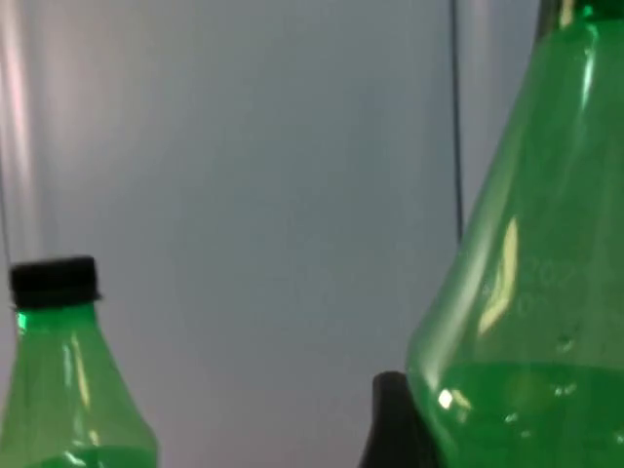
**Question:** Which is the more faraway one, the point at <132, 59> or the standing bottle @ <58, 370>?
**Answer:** point at <132, 59>

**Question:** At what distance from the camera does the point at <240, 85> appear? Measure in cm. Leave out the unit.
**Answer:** 40

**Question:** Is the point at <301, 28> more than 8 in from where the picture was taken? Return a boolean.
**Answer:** True

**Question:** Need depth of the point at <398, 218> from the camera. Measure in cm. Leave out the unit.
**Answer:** 37

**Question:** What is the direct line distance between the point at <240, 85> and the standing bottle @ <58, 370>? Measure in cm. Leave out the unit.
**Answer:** 24

